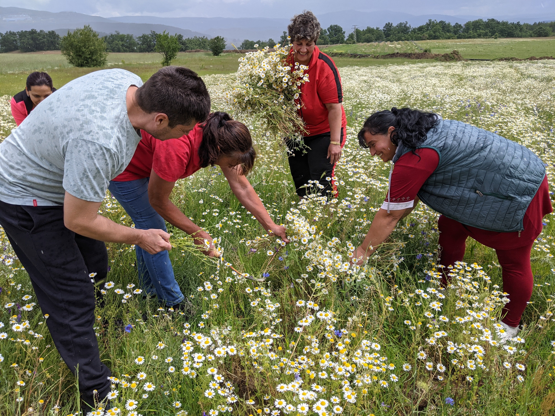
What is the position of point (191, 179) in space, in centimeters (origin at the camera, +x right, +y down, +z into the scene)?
(-131, -43, 568)

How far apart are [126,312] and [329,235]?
2.02 metres

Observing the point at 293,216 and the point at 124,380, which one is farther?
the point at 293,216

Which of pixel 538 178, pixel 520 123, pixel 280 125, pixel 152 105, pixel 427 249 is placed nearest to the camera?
pixel 152 105

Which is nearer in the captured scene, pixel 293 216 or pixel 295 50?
pixel 293 216

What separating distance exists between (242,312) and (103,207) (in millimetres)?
2403

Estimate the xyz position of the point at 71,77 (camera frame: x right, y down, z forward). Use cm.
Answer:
(-1757, -1113, 3181)

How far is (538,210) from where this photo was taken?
2.76 metres

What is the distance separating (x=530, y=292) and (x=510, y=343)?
504mm

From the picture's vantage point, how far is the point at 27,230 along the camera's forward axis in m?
2.09

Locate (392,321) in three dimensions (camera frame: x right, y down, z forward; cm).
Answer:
(88, 88, 287)

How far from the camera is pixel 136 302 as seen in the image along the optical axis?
118 inches

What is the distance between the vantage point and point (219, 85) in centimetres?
508

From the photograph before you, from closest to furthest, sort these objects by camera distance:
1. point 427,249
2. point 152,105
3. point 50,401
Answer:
point 152,105, point 50,401, point 427,249

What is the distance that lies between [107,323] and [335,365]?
1904mm

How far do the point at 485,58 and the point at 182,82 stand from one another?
144ft

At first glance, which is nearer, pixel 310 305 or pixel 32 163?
pixel 32 163

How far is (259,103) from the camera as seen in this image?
4422 mm

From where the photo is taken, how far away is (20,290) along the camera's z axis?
3055mm

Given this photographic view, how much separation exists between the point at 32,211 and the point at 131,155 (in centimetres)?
62

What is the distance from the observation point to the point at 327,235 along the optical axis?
12.7 feet

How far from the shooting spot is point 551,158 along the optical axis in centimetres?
584

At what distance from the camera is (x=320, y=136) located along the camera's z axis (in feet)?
15.2
